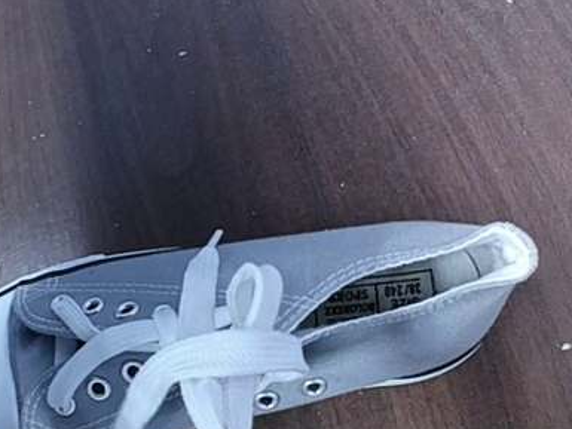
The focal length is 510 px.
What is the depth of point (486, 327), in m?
0.157
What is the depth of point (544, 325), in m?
0.194
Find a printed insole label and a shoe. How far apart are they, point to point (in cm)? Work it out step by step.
Printed insole label: at (385, 291), depth ≈ 16.5 cm
Shoe: at (118, 354), depth ≈ 16.7 cm
Difference across the image ≈ 9.4 cm
Depth difference = 16.7 - 16.5 = 0.2 cm
Distance = √(difference across the image² + depth difference²) = √(9.4² + 0.2²) = 9.4 cm
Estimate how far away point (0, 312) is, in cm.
20.0
